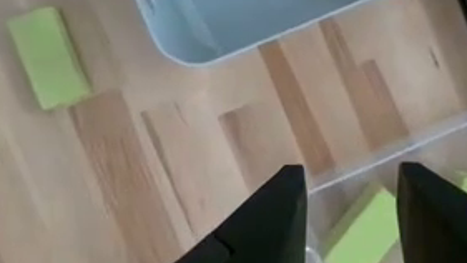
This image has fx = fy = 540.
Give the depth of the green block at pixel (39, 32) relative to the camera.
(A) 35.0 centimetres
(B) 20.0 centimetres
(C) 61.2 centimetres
(A)
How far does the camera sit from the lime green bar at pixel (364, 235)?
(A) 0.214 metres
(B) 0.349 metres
(B)
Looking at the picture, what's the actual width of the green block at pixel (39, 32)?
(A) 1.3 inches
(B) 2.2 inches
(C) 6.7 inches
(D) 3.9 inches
(A)
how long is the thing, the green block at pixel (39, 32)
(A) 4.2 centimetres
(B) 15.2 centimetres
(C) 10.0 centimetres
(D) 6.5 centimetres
(D)
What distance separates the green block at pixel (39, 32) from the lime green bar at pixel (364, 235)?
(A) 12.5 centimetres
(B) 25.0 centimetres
(B)
